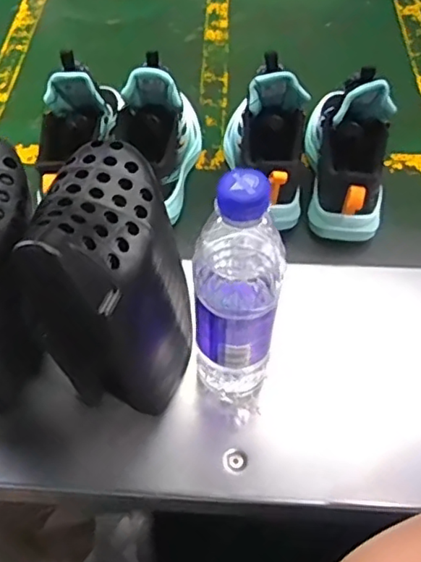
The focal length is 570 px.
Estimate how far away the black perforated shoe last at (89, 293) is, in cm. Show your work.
Edges: (82, 146), (160, 414)
Actual size ≈ 22.1 cm
Size in pixels = √((160 − 82)² + (414 − 146)²) = 279 px
Distance = focal length × actual size ÷ size in pixels = 570 × 22.1 ÷ 279 = 45.2 cm
